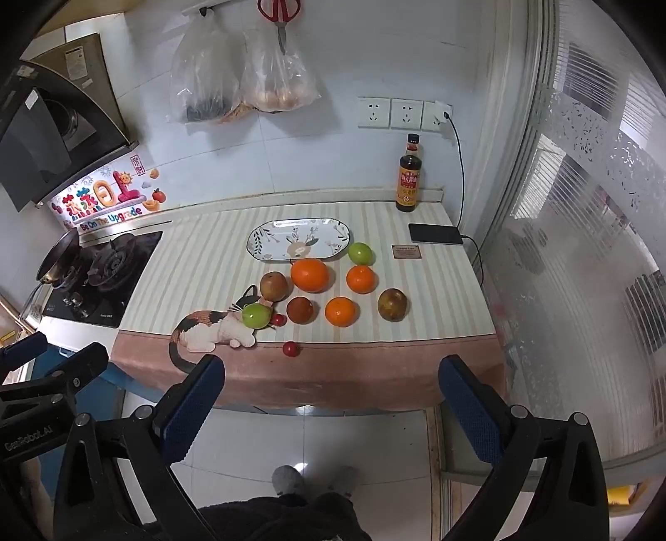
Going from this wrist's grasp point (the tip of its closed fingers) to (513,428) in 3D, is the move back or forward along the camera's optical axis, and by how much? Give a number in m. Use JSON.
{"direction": "back", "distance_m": 0.069}

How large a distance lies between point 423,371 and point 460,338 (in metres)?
0.118

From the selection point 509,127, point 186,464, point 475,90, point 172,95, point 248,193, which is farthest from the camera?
point 186,464

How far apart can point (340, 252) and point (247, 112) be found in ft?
1.498

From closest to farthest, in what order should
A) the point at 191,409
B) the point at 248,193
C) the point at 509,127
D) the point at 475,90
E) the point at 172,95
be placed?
the point at 191,409 < the point at 172,95 < the point at 509,127 < the point at 475,90 < the point at 248,193

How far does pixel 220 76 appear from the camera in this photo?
1.329 feet

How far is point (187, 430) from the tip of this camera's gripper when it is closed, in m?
0.081

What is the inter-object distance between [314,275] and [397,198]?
39.0 cm

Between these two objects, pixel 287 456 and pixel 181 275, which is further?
pixel 287 456

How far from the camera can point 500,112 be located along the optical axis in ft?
1.352

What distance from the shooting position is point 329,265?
0.643m

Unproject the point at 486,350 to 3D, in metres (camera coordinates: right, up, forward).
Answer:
(0.339, -0.147, 0.474)

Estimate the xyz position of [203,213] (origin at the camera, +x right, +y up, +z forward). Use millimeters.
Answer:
(-459, 250, 823)

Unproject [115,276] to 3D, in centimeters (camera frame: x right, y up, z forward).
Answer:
(-72.5, 2.2, 64.1)

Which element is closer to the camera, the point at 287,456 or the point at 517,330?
the point at 517,330

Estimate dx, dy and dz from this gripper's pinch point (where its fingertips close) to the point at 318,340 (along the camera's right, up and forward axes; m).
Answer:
(-0.028, -0.082, 0.393)

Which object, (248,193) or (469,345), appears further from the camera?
(248,193)

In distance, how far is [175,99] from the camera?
393 millimetres

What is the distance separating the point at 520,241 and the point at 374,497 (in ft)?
3.825

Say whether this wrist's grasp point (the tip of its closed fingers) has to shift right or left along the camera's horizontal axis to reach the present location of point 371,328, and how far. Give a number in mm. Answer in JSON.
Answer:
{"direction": "right", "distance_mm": 84}

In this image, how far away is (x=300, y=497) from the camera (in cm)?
77.1

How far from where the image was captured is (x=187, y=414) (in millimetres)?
76

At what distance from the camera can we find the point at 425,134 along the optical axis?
2.000ft

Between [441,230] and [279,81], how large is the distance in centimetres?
58.6

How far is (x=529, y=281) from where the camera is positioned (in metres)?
0.507

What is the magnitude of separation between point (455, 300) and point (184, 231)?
34.03 inches

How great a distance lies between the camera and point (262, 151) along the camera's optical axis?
26.12 inches
